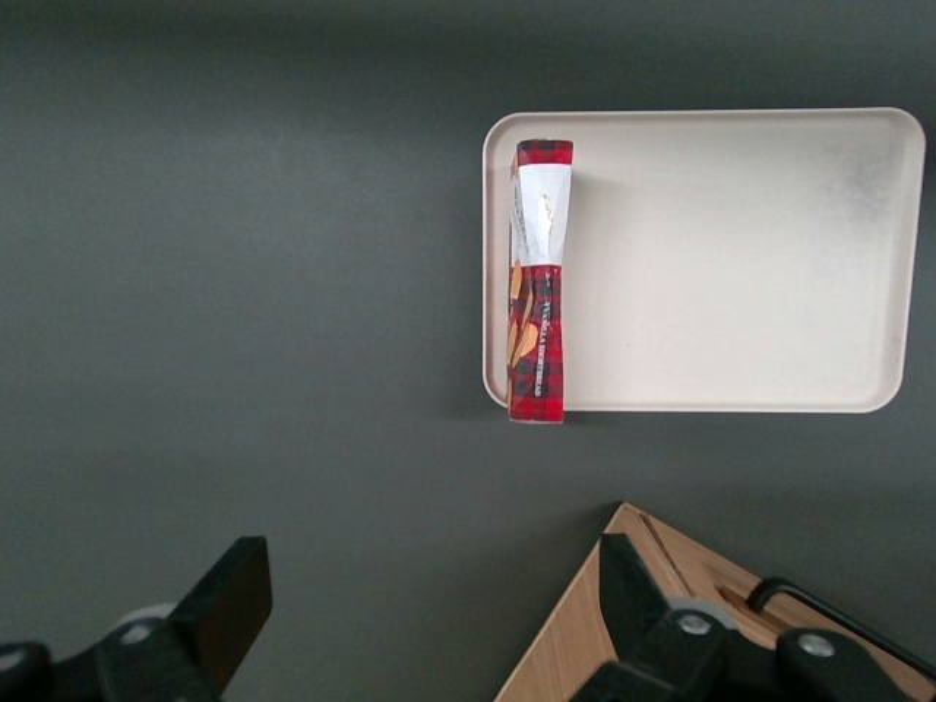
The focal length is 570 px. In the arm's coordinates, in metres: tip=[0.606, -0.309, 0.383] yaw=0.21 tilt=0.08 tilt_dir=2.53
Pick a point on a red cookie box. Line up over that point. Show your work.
Red cookie box: at (536, 287)
Where the gripper would land: (480, 372)
Gap right in the image ≈ 0.048 m
Gap up in the image ≈ 0.078 m
Image right, in the arm's axes = (cos(yaw), sin(yaw)) = (cos(0.21), sin(0.21)) = (0.978, 0.208)
Image up, in the arm's axes = (-sin(yaw), cos(yaw)) = (-0.208, 0.978)
Move = gap right · image right + gap up · image up = 0.048 · (0.978, 0.208) + 0.078 · (-0.208, 0.978) = (0.031, 0.086) m
Goal = tip + move = (0.606, -0.309) + (0.031, 0.086) = (0.637, -0.223) m
Length of the move = √(0.031² + 0.086²) = 0.091 m
Lined up already (within 0.02 m)? 0.091 ≥ 0.02, so no
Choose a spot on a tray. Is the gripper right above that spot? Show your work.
Tray: at (731, 247)
Where the gripper would land: (480, 372)
Gap right in the image ≈ 0.225 m
Gap up in the image ≈ 0.112 m
Image right, in the arm's axes = (cos(yaw), sin(yaw)) = (cos(0.21), sin(0.21)) = (0.978, 0.208)
Image up, in the arm's axes = (-sin(yaw), cos(yaw)) = (-0.208, 0.978)
Move = gap right · image right + gap up · image up = 0.225 · (0.978, 0.208) + 0.112 · (-0.208, 0.978) = (0.197, 0.156) m
Goal = tip + move = (0.606, -0.309) + (0.197, 0.156) = (0.803, -0.153) m
Length of the move = √(0.197² + 0.156²) = 0.251 m
Lined up (within 0.02 m)? 0.251 ≥ 0.02, so no
